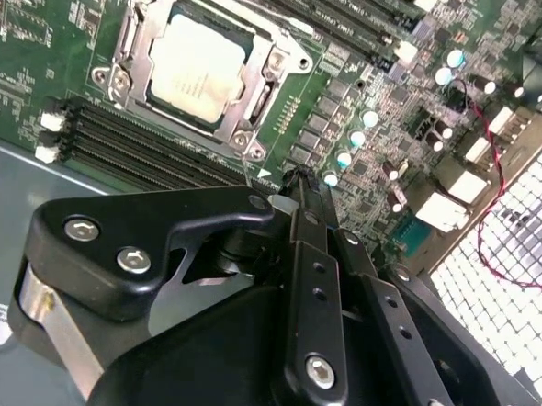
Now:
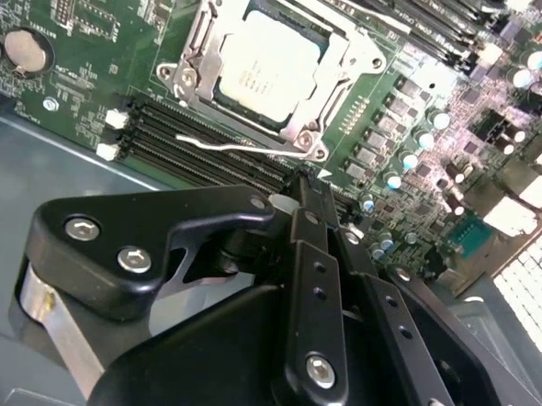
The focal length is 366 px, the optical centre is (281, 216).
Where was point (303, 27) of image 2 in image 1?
[228, 29]
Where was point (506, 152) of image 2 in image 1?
[436, 148]
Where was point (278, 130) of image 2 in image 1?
[213, 131]
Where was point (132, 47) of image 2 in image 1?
[66, 52]
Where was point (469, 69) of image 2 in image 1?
[388, 67]
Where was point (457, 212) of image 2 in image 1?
[394, 209]
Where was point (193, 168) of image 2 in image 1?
[135, 170]
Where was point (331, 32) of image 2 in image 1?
[254, 34]
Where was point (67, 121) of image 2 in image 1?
[9, 125]
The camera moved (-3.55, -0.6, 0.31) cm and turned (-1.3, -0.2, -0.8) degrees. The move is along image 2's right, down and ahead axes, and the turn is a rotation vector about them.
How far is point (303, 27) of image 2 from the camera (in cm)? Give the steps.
In image 1: (228, 29)
Lens distortion: small
Without the rotation = (228, 29) rotated by (1.3, 0.2, 0.8) degrees = (231, 18)
Parallax in x = 231 − 303 = -72 px
Pixels from centre = 231 − 281 = -50 px
Depth = (focal length × move right − pixels from centre × move ahead) ÷ parallax = (366 × (-3.55) − (-50) × 0.31) ÷ (-72) = (-1299.3 − (-15.5)) ÷ (-72) = -1283.8 ÷ (-72) = 17.8 cm
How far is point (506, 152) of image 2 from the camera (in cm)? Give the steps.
In image 1: (436, 148)
Lens distortion: small
Without the rotation = (436, 148) rotated by (1.3, 0.2, 0.8) degrees = (439, 141)
Parallax in x = 439 − 506 = -67 px
Pixels from centre = 439 − 281 = 158 px
Depth = (focal length × move right − pixels from centre × move ahead) ÷ parallax = (366 × (-3.55) − 158 × 0.31) ÷ (-67) = (-1299.3 − 48.98) ÷ (-67) = -1348.28 ÷ (-67) = 20.1 cm
